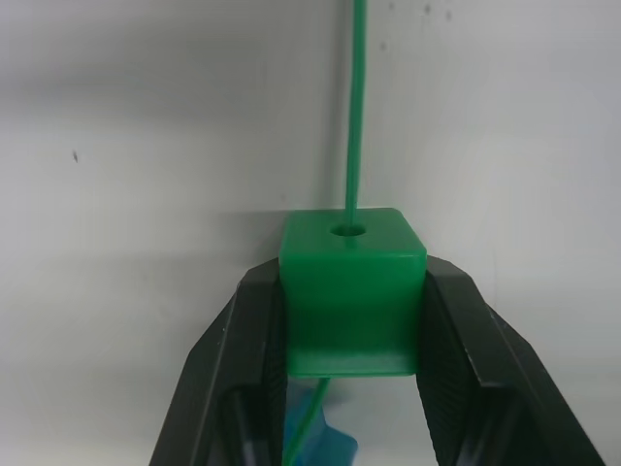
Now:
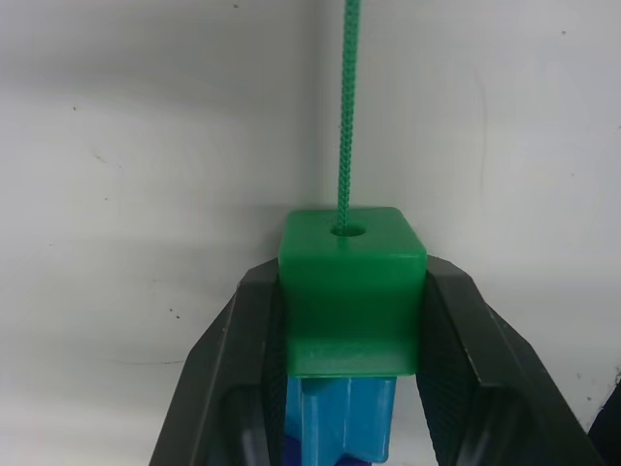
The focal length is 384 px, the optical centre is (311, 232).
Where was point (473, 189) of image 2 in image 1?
hidden
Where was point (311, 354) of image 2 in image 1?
moved
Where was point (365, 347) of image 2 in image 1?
moved
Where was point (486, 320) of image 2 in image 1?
on the gripper
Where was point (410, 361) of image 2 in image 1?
on the gripper
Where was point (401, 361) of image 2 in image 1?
on the gripper
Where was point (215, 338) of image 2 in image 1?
on the gripper
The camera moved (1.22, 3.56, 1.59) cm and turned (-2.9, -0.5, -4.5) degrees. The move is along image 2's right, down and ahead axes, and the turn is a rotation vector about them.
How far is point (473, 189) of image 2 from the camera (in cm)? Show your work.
In image 1: hidden, so can't triangulate
Depth ≈ 9.1 cm
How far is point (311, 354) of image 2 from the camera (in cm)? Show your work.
In image 1: it moved, so can't triangulate
Depth ≈ 8.1 cm
